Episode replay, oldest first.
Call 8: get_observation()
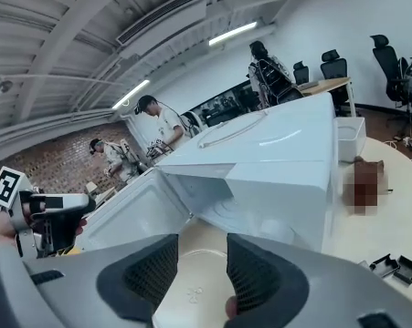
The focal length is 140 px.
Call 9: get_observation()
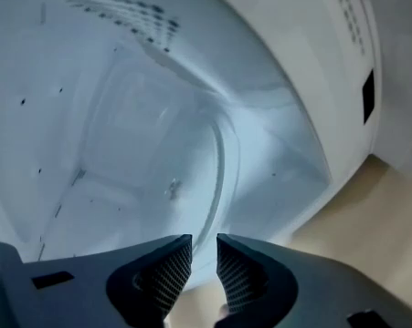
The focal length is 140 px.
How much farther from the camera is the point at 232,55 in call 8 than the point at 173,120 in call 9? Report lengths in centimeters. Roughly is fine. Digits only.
310
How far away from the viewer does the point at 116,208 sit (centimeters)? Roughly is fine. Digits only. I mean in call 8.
36
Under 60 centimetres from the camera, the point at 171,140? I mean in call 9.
yes
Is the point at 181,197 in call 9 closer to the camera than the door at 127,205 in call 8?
yes
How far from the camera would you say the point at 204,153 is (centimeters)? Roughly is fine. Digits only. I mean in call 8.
25
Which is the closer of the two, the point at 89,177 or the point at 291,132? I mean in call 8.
point at 291,132
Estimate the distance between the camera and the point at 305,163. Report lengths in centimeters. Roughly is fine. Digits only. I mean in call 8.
10
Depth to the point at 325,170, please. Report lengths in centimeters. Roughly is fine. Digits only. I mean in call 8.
9
